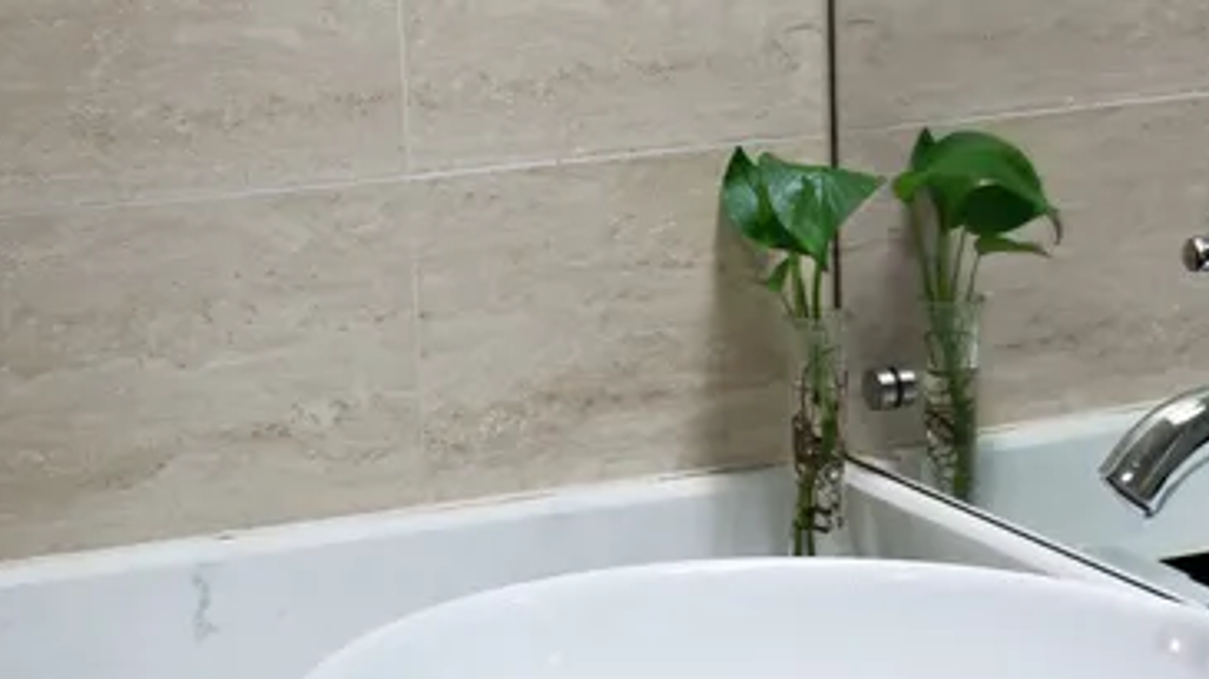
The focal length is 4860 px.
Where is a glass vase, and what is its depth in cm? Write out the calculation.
Location: (816, 432)
Endpoints: (813, 554), (823, 319)
Size in the image = sqrt((823 - 813)^2 + (554 - 319)^2) = 235 px
Actual size: about 11.4 cm
Depth = focal length * actual size / size in the image = 4860 * 11.4 / 235 = 235.8 cm
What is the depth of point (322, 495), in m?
2.303
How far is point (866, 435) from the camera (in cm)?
241.9
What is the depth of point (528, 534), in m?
2.336
